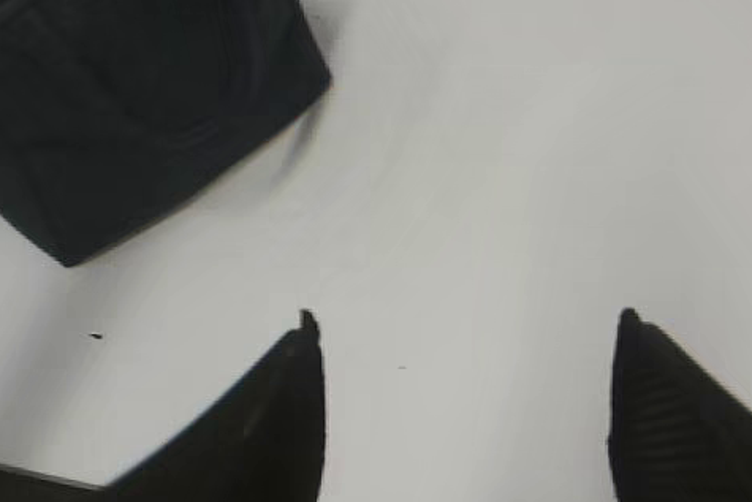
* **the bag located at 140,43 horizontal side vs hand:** left
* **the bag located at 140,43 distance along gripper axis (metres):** 0.35
